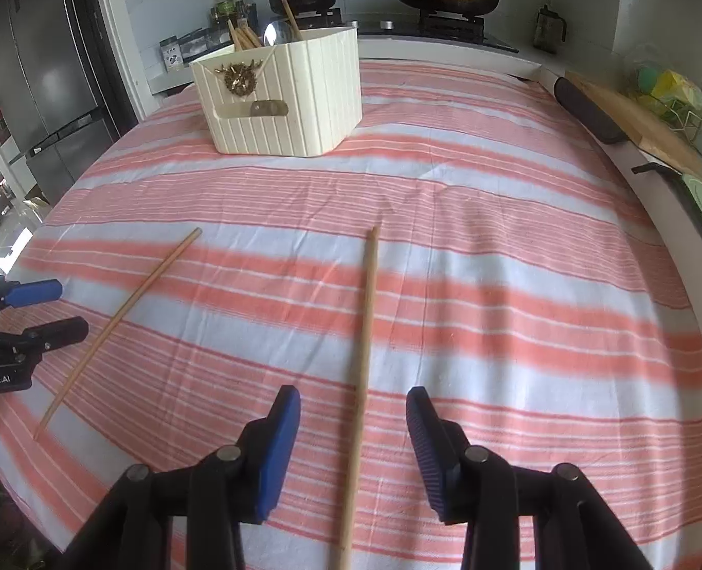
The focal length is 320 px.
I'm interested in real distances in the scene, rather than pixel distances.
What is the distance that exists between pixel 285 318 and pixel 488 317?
125 millimetres

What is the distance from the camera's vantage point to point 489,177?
270mm

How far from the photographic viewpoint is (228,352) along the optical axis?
0.18m

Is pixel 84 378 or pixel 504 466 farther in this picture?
pixel 84 378

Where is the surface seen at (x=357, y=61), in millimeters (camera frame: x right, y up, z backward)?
(7, 251, -289)

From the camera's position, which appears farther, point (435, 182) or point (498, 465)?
point (435, 182)

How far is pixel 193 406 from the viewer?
157 mm

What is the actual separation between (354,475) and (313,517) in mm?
30

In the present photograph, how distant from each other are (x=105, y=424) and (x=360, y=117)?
0.40 meters

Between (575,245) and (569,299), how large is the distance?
0.205ft

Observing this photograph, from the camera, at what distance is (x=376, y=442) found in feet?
0.47

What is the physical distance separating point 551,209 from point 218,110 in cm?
35.2

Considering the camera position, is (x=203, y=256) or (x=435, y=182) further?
(x=435, y=182)

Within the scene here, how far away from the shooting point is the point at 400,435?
144 mm

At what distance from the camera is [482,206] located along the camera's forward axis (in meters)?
0.24

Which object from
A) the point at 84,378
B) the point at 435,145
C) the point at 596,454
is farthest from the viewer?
the point at 435,145

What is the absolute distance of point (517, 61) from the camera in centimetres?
50.0

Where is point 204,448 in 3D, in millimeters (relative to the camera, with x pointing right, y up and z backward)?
(-80, -87, -142)

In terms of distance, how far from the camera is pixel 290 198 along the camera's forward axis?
26.4 centimetres

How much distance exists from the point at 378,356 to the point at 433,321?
0.130 ft

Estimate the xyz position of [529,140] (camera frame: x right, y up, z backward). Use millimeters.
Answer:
(224, 189, -324)

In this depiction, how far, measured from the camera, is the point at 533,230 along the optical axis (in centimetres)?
22.6

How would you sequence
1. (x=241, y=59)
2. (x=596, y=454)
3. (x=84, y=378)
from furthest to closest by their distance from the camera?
1. (x=241, y=59)
2. (x=84, y=378)
3. (x=596, y=454)
